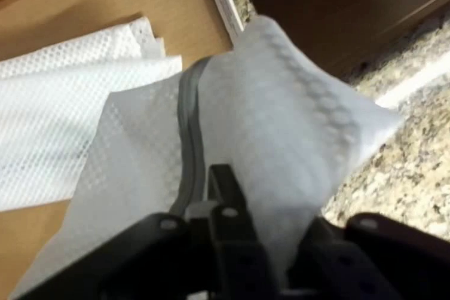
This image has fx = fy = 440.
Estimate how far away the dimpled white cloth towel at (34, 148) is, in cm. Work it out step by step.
Physical span ≈ 14.7 cm
Edge pixels: (10, 59), (49, 202)
Apparent span = √((49 - 10)² + (202 - 59)²) = 148 px
Depth = focal length · physical span / apparent span = 440 · 14.7 / 148 = 43.7 cm
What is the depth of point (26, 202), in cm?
45.0
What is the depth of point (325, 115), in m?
0.136
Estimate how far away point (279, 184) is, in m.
0.134
